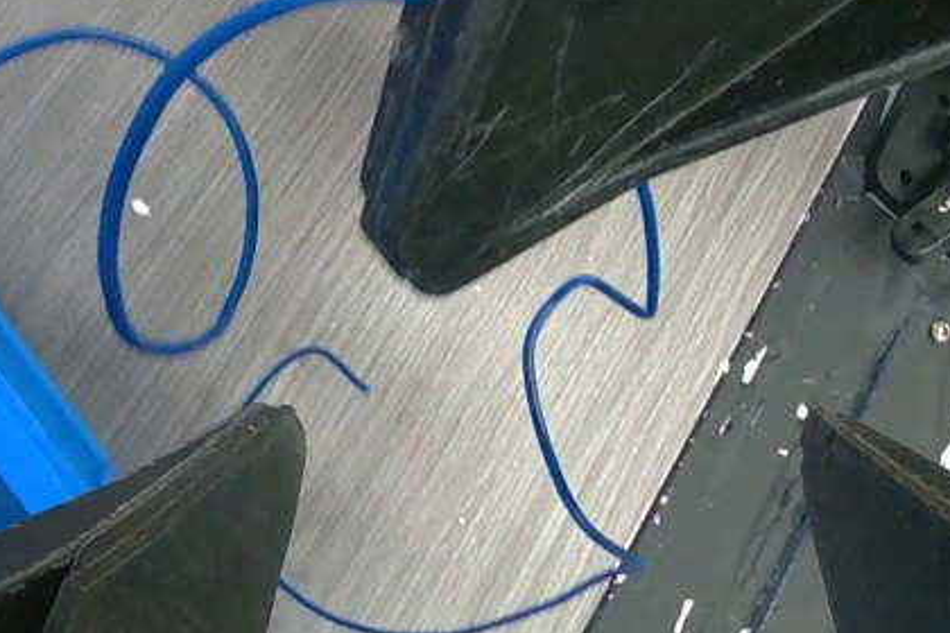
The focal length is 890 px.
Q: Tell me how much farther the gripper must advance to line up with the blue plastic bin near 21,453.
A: 19 mm
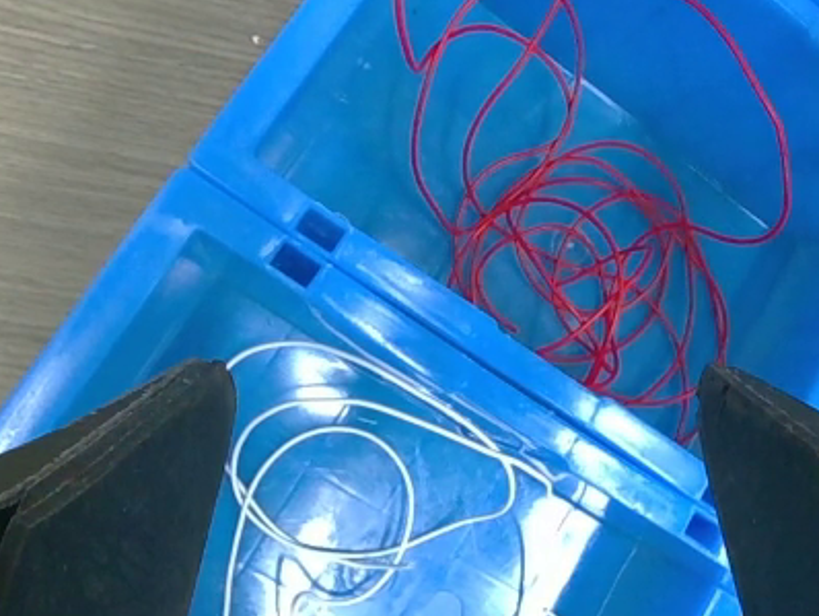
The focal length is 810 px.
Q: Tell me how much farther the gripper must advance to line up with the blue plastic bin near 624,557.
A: 46 mm
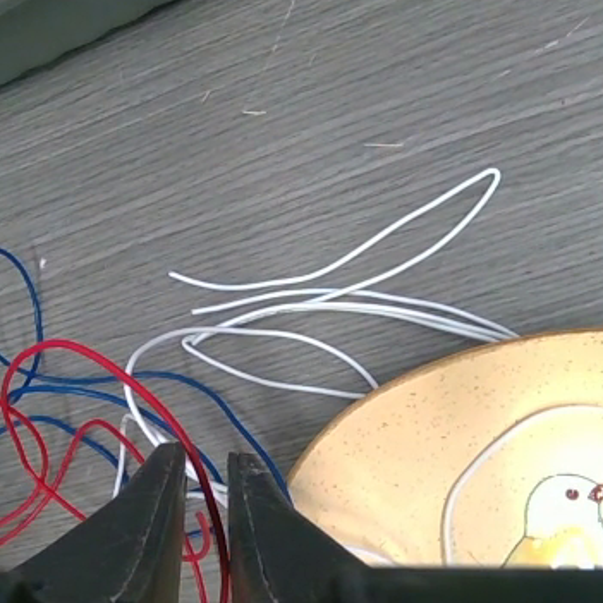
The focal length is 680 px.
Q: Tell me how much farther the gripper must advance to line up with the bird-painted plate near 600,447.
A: 27 mm
